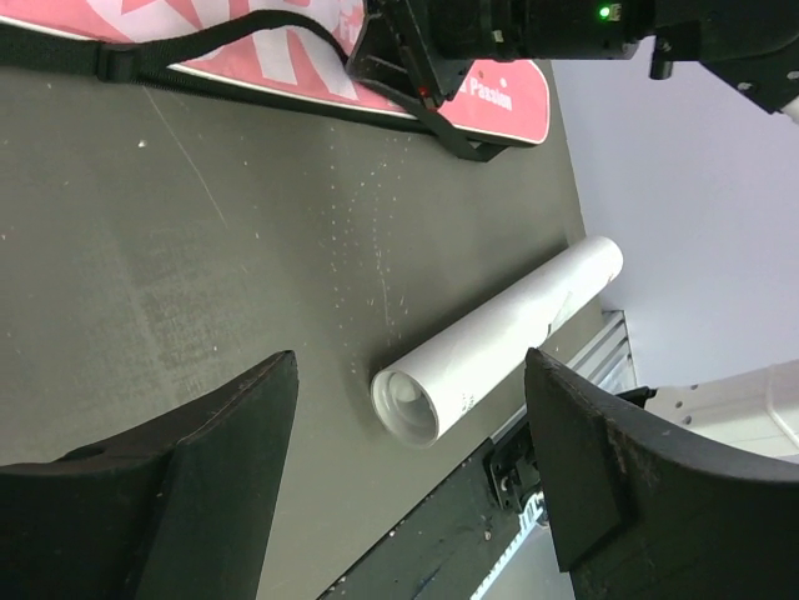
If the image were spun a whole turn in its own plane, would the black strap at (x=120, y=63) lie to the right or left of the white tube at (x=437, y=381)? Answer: Left
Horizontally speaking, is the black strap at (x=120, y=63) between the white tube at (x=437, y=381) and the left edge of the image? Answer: Yes
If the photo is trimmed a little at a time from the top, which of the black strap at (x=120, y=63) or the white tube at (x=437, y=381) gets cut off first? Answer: The black strap
